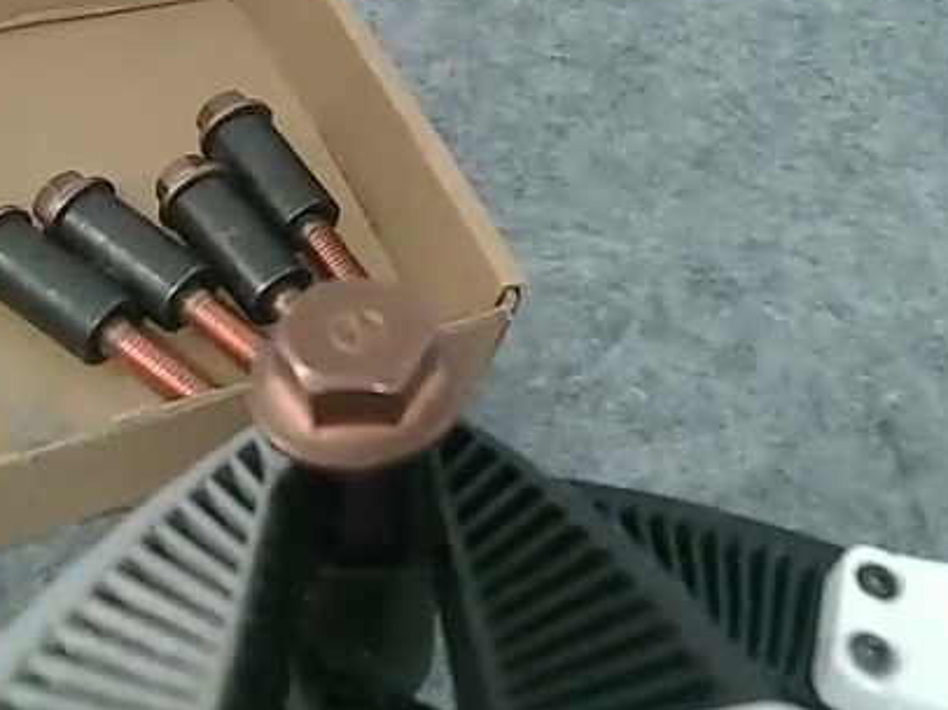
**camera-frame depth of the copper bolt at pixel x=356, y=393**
10.9 centimetres.

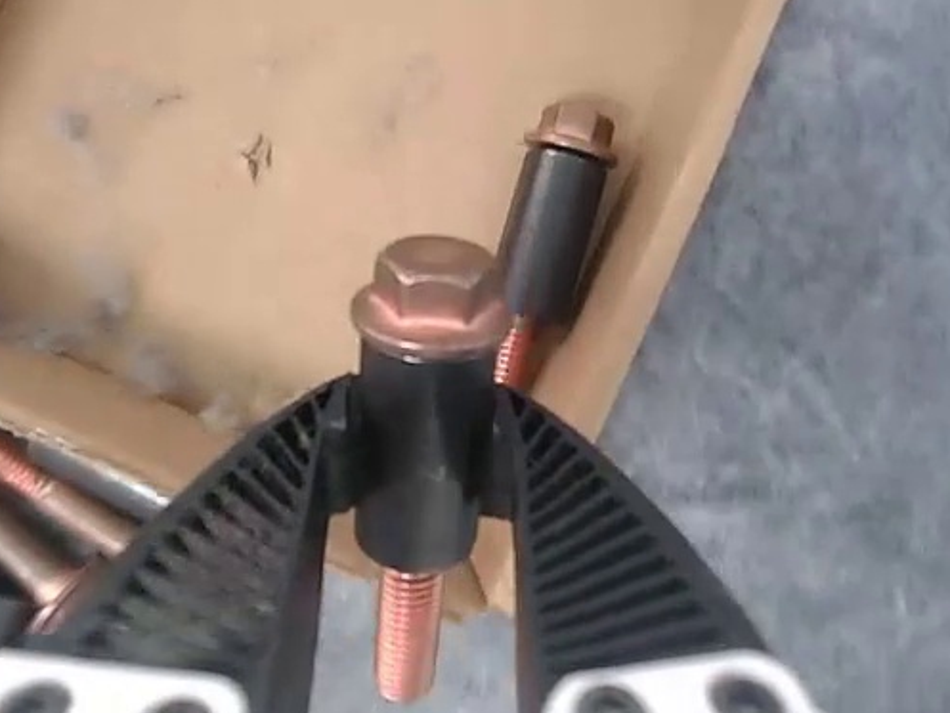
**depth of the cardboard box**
20.5 centimetres.

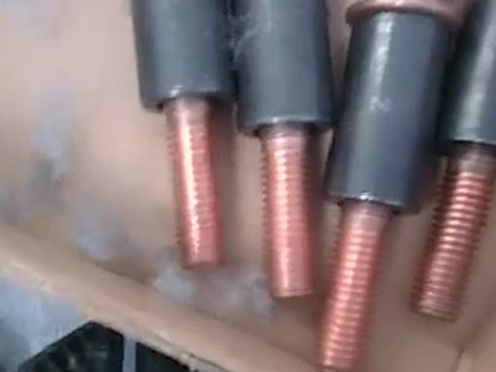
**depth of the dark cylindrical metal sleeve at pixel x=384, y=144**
12.0 centimetres.

